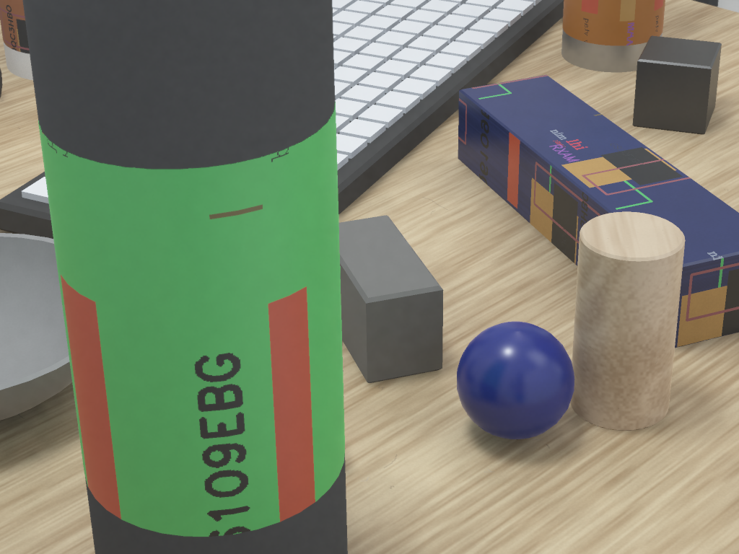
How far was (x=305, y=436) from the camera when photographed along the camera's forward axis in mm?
413

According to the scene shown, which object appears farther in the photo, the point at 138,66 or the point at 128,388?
the point at 128,388

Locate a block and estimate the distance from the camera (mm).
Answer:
(387, 302), 537 mm

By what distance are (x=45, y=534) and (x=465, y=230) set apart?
248 mm

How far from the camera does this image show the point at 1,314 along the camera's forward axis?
58.5cm

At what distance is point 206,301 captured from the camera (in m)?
0.379

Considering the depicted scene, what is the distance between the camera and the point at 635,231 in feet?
1.661

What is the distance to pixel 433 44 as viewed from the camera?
805 mm

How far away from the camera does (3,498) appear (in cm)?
49.6

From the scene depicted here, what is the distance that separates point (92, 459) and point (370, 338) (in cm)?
14.5

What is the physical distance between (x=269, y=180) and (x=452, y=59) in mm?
430

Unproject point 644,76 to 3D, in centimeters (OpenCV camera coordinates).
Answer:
(13.3, -9.6, 73.5)

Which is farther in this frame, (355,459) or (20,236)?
(20,236)

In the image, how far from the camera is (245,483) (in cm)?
40.8

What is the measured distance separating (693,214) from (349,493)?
0.608 ft

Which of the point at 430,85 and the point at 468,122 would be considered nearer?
the point at 468,122

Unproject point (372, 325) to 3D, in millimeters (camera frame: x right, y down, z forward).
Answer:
(1, 17, 539)

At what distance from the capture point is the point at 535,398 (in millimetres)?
497
